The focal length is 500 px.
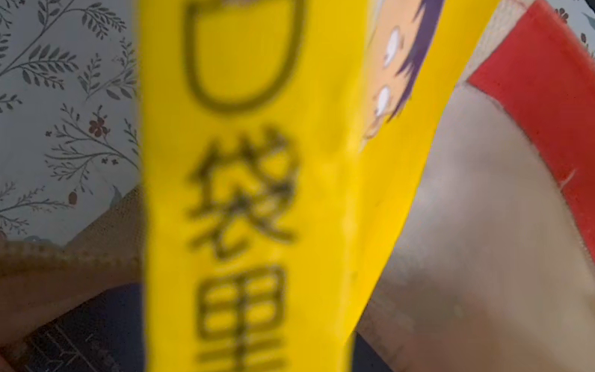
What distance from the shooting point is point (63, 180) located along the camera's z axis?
12.60 inches

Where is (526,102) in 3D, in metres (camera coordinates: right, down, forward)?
(0.065, -0.021, 0.163)

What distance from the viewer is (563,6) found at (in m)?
0.554

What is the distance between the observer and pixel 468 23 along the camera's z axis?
0.428ft

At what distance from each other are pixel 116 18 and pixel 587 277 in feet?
1.090

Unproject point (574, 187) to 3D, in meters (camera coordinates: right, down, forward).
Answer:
(0.080, 0.002, 0.163)

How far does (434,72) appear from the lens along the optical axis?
12.5 centimetres

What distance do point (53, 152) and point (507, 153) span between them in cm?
27.4

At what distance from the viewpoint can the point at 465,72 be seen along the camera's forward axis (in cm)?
16.8

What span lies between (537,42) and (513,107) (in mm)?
19

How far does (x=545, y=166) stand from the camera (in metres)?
0.167

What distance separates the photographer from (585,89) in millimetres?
152

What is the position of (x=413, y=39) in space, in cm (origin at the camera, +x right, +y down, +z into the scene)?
(2.2, -2.7, 11.1)

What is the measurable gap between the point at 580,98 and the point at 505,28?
27mm

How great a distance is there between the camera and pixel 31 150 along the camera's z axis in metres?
0.318

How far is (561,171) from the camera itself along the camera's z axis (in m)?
0.164
